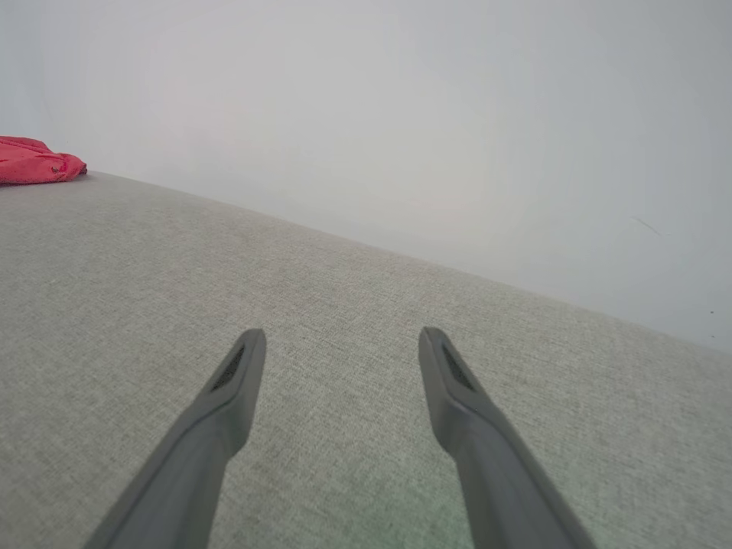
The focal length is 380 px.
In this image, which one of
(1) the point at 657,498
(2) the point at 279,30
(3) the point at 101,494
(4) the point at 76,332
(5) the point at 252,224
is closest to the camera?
(3) the point at 101,494

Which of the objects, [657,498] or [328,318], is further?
[328,318]

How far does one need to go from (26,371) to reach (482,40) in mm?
388

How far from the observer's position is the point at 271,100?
1.403ft

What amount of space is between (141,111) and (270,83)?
9.39 inches

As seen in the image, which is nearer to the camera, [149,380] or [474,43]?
[149,380]

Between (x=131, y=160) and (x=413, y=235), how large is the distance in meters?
0.471

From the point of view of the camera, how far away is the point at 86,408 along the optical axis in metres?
0.149

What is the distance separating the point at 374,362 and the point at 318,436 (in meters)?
0.052

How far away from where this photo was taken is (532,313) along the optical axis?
0.849 ft

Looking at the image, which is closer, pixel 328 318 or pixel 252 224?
pixel 328 318

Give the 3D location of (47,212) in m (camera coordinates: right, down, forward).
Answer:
(-0.285, -0.056, 0.313)

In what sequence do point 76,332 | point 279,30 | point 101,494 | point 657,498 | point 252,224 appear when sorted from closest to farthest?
point 101,494
point 657,498
point 76,332
point 252,224
point 279,30

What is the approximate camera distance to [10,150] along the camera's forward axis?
0.373 metres

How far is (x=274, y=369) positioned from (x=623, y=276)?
33.7cm

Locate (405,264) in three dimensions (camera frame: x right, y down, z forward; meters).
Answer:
(0.029, -0.008, 0.297)

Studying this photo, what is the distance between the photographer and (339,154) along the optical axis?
424mm

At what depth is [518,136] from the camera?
34.8 centimetres

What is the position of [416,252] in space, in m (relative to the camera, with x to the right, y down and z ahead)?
(0.056, -0.025, 0.438)

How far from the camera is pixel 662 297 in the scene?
359 millimetres

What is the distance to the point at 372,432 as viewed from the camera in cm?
15.8

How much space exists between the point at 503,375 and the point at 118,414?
179 mm

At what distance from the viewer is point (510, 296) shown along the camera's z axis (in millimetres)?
275
